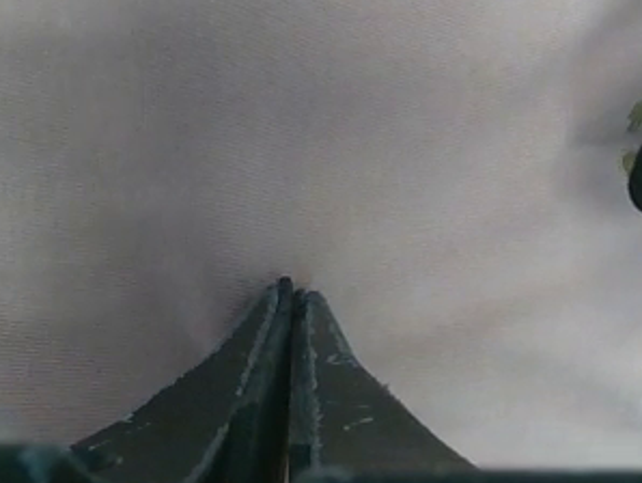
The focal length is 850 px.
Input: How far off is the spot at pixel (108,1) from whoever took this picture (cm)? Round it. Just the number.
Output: 13
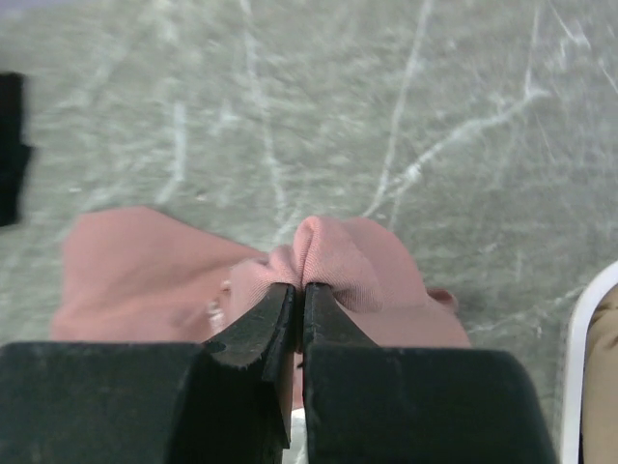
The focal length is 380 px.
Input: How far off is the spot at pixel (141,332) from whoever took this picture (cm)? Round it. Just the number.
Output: 39
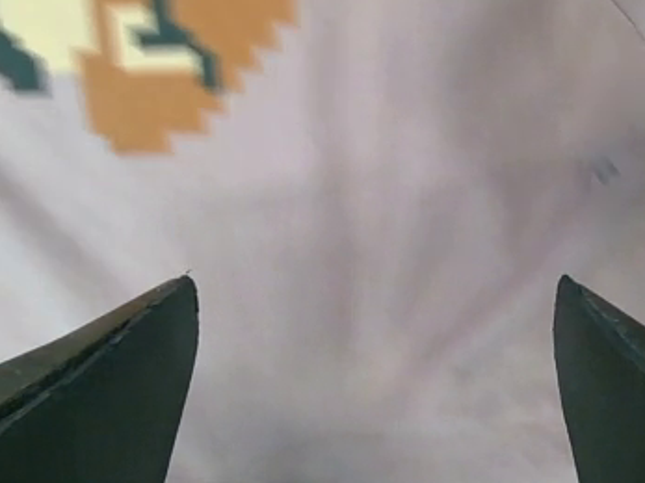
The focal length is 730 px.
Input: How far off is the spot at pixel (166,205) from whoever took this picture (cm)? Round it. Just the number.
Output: 26
